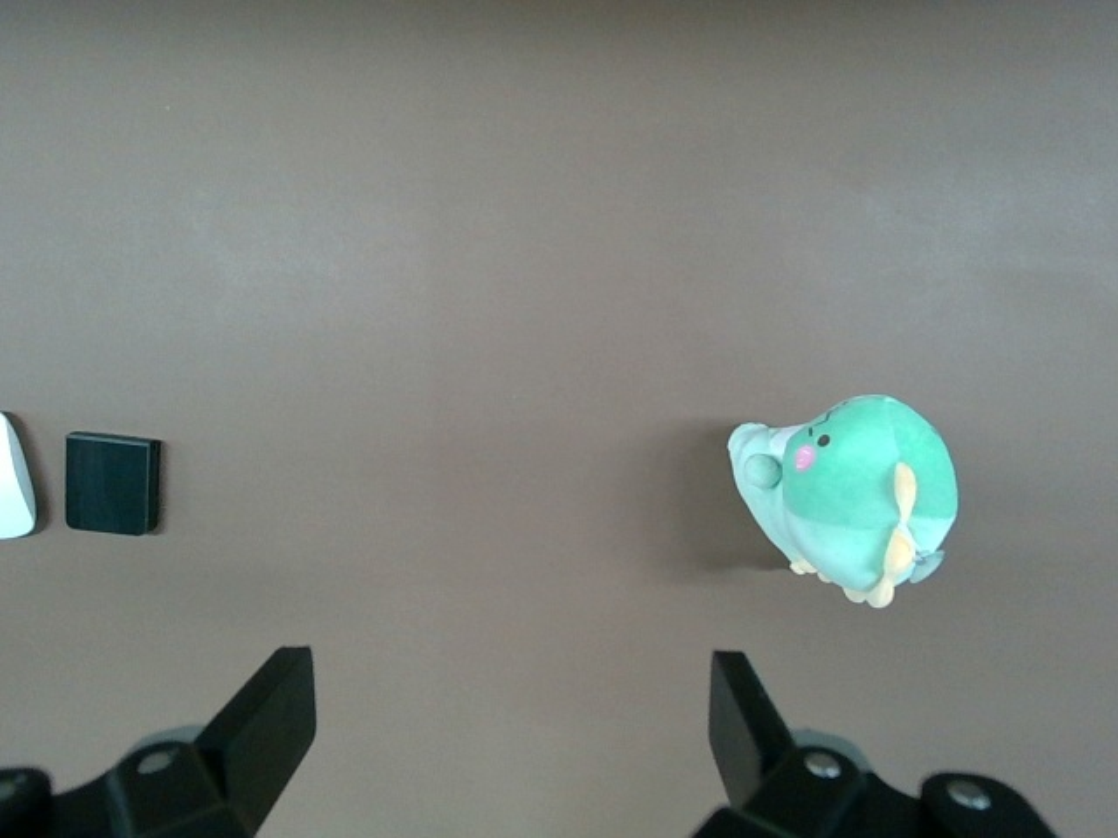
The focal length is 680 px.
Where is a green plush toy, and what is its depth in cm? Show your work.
Location: (851, 489)
Edges: (829, 411), (876, 606)
Size in the image = sqrt((876 - 829)^2 + (606 - 411)^2) = 201 px
Actual size ≈ 12.6 cm
Distance from the camera = focal length * actual size / size in the image = 680 * 12.6 / 201 = 42.6 cm
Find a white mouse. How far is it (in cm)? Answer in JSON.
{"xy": [18, 496], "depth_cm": 57.4}
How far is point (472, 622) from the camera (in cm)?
59.7
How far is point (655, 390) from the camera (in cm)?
57.2
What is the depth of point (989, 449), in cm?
57.2
